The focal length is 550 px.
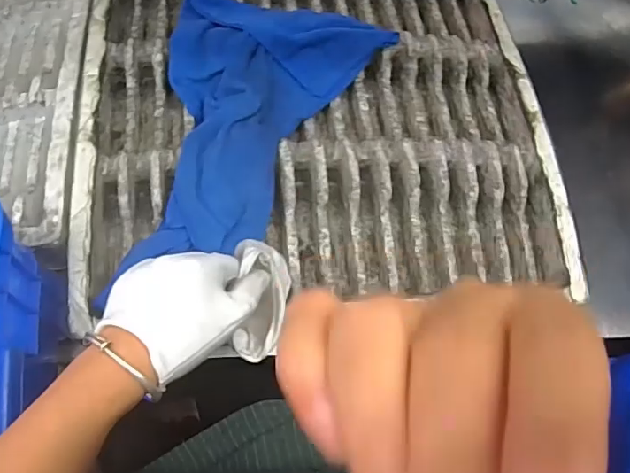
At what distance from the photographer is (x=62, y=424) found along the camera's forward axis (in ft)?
0.90

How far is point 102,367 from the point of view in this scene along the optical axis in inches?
11.64

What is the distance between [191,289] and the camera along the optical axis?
12.90 inches

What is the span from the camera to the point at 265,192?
0.56m

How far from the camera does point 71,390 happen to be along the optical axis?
28.8 cm

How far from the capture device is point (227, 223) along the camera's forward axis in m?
0.53

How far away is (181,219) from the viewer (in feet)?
1.72
